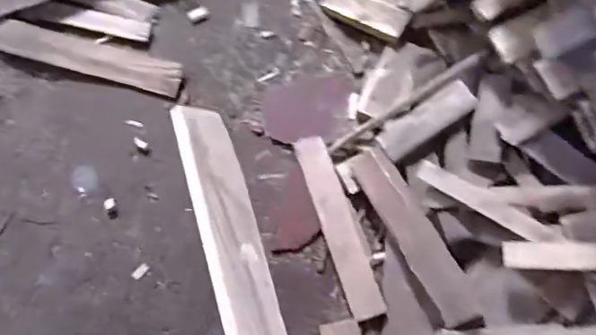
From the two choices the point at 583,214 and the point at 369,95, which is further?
the point at 369,95

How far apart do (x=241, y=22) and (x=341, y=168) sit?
1.903 ft

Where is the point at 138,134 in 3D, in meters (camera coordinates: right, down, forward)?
(-0.477, -0.098, 1.481)

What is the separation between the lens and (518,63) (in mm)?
1251

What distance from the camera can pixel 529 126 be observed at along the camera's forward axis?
4.060 ft

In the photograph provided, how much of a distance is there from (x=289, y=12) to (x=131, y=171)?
0.706 metres

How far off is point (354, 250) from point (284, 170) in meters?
0.312

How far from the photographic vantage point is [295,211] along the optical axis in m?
1.432

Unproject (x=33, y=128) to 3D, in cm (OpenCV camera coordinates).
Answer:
(-80.8, -11.7, 150.3)

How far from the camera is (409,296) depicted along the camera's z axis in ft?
4.384

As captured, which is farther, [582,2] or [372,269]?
[372,269]

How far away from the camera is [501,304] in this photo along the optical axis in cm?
125.0

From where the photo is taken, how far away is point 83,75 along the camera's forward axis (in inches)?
61.21

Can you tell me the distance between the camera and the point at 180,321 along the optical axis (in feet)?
4.544

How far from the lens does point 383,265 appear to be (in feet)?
4.594

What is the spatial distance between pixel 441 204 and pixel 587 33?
0.494 m

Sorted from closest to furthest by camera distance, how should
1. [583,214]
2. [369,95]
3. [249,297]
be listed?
[249,297], [583,214], [369,95]

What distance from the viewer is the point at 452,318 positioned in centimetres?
126.6

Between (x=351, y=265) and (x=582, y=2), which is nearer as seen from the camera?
(x=582, y=2)

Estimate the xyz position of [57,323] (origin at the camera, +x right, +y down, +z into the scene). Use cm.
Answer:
(-66.8, 43.4, 134.8)

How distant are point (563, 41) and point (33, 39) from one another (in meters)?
1.443

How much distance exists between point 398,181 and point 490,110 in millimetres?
311

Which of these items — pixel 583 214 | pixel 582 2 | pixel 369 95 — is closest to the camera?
pixel 582 2
